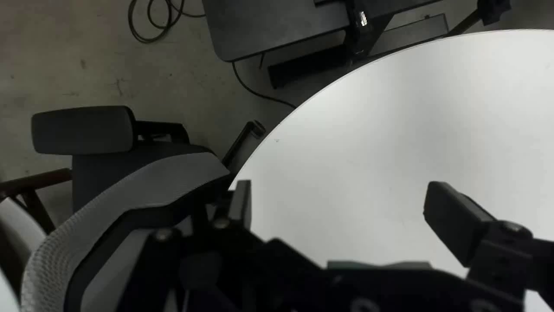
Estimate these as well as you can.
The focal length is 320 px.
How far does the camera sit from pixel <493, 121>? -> around 17.5 in
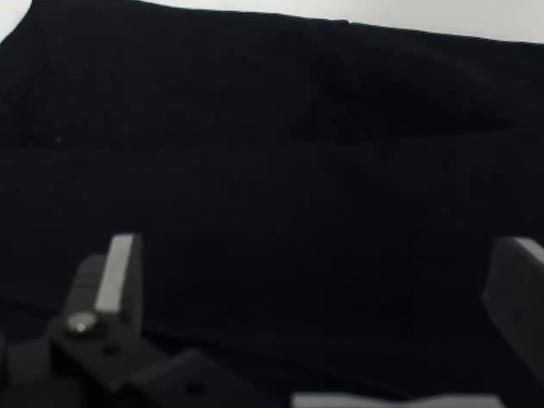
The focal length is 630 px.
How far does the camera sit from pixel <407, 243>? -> around 11.8 in
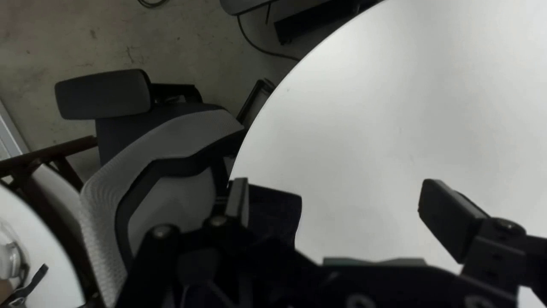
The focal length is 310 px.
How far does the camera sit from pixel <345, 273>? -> around 3.3 in
